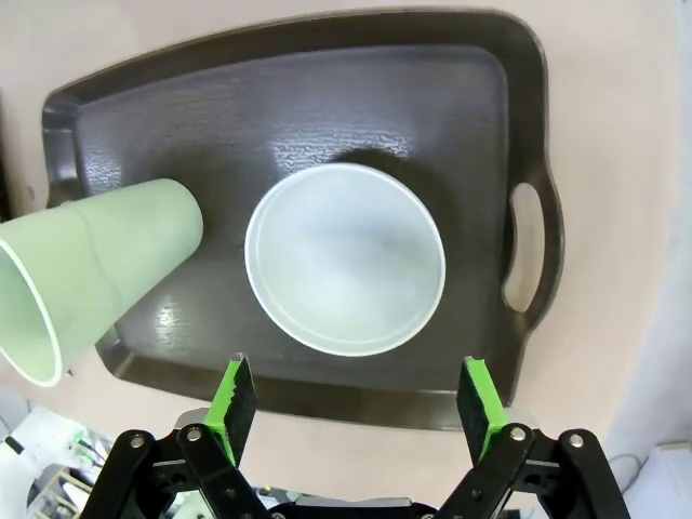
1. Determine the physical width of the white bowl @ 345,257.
11.3 cm.
